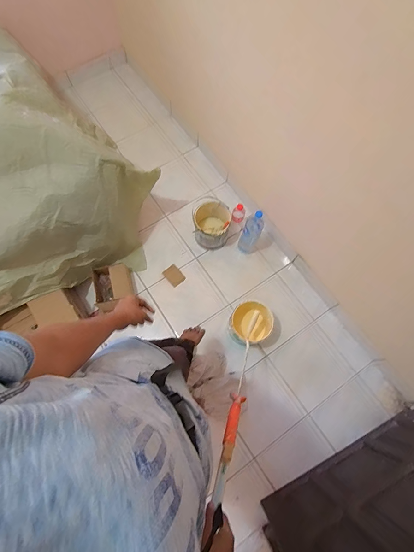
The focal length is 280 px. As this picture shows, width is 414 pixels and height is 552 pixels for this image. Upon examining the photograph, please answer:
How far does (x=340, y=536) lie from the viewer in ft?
2.65

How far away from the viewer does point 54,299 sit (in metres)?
1.25

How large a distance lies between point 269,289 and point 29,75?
1.44 meters

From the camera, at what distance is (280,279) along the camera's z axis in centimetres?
158.5

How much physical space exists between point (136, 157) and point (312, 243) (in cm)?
128.0

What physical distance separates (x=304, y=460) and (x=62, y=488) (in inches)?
55.57

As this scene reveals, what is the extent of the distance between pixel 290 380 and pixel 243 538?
0.67m

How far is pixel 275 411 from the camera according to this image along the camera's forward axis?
4.401 ft

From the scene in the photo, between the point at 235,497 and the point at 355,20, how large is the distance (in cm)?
262.5

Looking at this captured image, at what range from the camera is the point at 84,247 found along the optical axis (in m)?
1.26

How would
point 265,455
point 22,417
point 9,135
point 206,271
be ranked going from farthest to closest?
point 206,271, point 265,455, point 9,135, point 22,417

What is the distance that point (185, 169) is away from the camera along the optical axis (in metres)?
1.89

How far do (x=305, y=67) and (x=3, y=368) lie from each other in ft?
7.40

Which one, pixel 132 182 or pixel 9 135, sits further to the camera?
pixel 132 182

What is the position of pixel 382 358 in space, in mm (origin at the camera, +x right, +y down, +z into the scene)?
(825, 386, 1329)

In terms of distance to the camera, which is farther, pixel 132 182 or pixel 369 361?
pixel 369 361

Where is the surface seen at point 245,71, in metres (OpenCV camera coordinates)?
(0.262, -1.374, 1.905)

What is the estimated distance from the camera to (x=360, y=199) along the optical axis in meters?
1.58

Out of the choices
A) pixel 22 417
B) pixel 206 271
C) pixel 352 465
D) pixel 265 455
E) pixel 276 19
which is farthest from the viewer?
pixel 276 19

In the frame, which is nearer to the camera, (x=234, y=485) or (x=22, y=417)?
(x=22, y=417)

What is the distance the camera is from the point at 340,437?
131.2cm

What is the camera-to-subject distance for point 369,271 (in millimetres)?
1449

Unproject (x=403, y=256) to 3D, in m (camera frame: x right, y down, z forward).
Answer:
(0.938, -0.091, 1.352)
